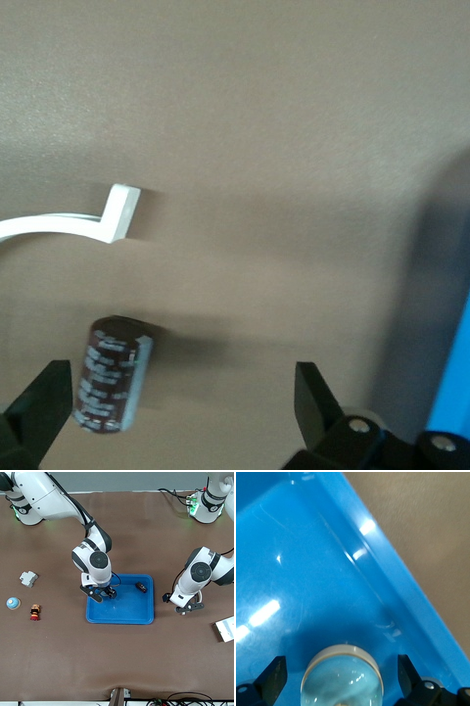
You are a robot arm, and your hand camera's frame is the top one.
| finger-to-dark brown electrolytic capacitor near 113,374 gap | 3 centimetres |
